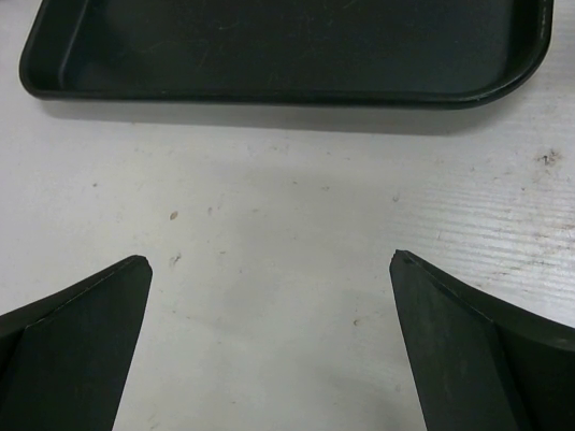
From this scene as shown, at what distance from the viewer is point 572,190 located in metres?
0.186

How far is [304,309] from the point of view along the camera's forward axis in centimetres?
21.3

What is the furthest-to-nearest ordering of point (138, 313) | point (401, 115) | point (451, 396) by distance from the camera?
point (401, 115) → point (138, 313) → point (451, 396)

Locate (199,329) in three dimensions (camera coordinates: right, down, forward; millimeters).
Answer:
(-48, 62, 229)

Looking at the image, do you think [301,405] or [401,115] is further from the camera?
[401,115]

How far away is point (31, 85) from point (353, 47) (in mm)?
231

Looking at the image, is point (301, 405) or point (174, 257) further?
point (174, 257)

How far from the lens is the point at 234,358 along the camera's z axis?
0.218 metres

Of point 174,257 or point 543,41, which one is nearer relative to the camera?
point 543,41

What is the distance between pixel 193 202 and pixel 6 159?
0.179 m

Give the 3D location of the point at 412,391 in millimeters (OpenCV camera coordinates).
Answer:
(55, 78, 187)

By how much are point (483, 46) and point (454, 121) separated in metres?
0.043

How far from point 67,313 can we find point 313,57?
204mm

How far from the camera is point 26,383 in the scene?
3.07 inches

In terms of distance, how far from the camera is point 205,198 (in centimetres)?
25.0

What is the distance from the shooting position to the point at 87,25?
0.330 meters

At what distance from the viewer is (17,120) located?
0.329 metres

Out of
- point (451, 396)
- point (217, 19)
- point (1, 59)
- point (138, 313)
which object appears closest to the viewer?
point (451, 396)

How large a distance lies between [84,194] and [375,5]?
0.222 meters

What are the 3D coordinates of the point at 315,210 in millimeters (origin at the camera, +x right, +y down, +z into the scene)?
(15, -3, 225)

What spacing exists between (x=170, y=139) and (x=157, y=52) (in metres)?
0.072

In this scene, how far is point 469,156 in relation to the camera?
0.205 m

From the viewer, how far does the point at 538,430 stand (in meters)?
0.066
